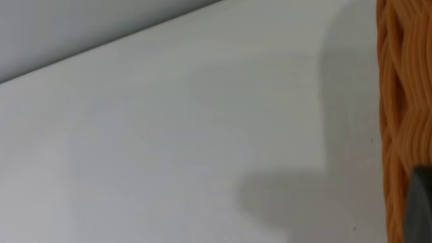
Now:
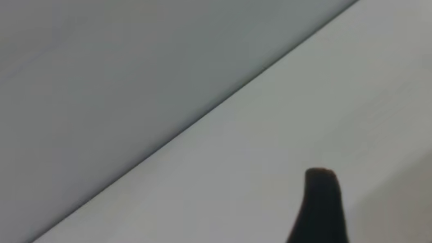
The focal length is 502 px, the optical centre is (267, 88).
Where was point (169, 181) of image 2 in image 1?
[155, 67]
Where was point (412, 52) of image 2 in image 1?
out of view
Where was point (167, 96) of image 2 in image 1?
out of view
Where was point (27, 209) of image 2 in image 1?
out of view
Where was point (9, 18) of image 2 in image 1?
out of view
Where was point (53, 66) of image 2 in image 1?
out of view
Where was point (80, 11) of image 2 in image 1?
out of view
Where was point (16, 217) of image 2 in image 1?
out of view
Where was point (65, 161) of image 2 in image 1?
out of view
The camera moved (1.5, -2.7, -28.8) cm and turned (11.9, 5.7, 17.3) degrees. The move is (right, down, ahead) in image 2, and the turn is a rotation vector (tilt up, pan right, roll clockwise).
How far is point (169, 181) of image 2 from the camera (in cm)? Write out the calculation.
In image 1: (155, 67)
Lens distortion: small
Without the rotation = (155, 67) rotated by (-11.9, -5.7, -17.3) degrees = (114, 215)
Parallax in x = 114 - 169 = -55 px
Pixels from centre = 114 - 267 = -153 px
Depth = (focal length × move right - pixels from centre × move ahead) / parallax = (502 × 1.5 - (-153) × (-28.8)) / (-55) = (753 - 4406.4) / (-55) = -3653.4 / (-55) = 66.4 cm
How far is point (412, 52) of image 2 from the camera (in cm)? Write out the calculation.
In image 1: out of view, so can't triangulate
Depth ≈ 63.5 cm
